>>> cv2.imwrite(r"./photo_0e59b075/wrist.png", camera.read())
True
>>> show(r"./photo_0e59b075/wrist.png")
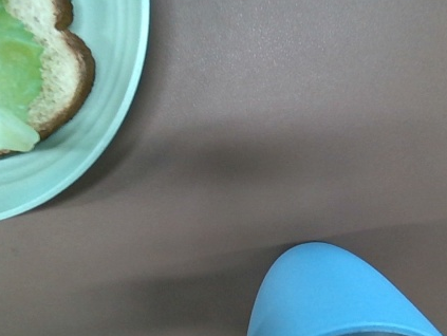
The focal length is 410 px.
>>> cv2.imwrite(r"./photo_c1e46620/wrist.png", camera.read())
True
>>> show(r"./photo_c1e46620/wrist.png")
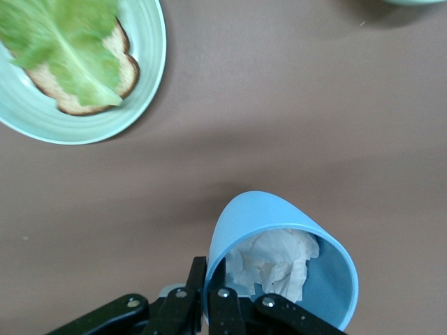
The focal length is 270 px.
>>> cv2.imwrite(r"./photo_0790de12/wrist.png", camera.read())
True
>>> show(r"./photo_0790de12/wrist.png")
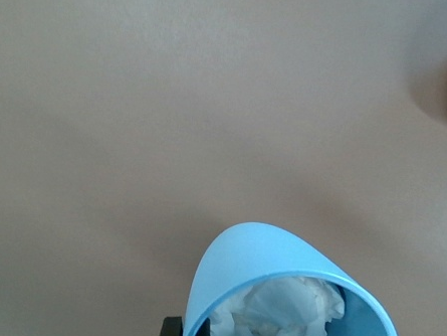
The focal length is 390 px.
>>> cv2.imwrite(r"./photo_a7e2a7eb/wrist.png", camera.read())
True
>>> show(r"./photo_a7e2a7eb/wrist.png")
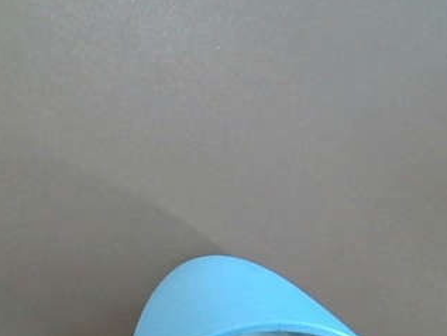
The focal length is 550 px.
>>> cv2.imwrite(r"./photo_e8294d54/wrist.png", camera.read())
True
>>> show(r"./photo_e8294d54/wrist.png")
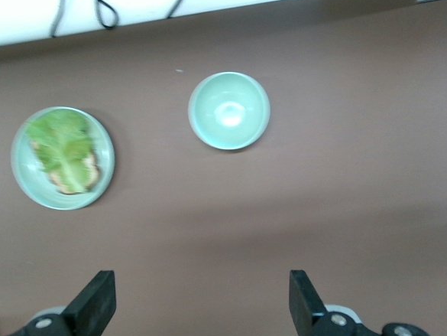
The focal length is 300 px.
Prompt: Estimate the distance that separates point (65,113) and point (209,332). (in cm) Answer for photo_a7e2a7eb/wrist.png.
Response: 13.0 centimetres

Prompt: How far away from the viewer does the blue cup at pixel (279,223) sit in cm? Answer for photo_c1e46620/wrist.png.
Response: 13.6 centimetres

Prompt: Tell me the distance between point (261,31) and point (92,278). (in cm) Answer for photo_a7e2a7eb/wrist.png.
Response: 12.8 centimetres

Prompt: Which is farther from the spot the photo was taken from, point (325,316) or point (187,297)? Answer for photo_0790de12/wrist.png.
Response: point (187,297)

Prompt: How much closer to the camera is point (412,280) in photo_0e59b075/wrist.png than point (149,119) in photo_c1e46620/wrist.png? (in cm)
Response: 7.9 centimetres

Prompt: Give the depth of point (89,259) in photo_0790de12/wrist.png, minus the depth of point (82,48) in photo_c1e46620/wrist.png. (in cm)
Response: 17.4 centimetres

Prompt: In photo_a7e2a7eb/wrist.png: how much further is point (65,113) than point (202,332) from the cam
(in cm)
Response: 9.2 centimetres

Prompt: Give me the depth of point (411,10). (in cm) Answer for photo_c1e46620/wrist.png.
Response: 27.2 centimetres

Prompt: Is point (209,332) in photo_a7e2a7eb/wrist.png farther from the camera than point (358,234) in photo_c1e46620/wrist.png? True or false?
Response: false

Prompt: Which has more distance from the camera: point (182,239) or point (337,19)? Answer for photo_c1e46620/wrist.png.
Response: point (182,239)

